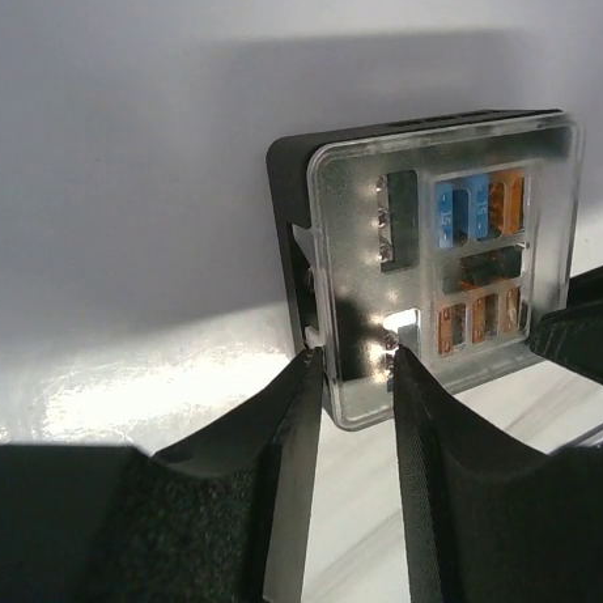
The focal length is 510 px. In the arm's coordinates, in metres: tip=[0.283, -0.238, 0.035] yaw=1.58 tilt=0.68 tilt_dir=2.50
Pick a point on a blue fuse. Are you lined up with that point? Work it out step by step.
Blue fuse: pixel (445, 187)
Spot straight below the gripper: (335, 352)
Error right in the picture ≈ 0.030 m
Error up in the picture ≈ 0.047 m
Picture right, in the arm's axes = (cos(yaw), sin(yaw)) = (cos(1.58), sin(1.58)) = (-0.009, 1.000)
Picture up, in the arm's axes = (-sin(yaw), cos(yaw)) = (-1.000, -0.009)
Move = error right × picture right + error up × picture up = 0.030 × (-0.009, 1.000) + 0.047 × (-1.000, -0.009) = (-0.047, 0.030) m
New position = tip + move = (0.283, -0.238) + (-0.047, 0.030) = (0.236, -0.208) m
Length of the move = √((-0.047)² + 0.030²) = 0.056 m
Lined up (within 0.02 m)? 0.056 ≥ 0.02, so no
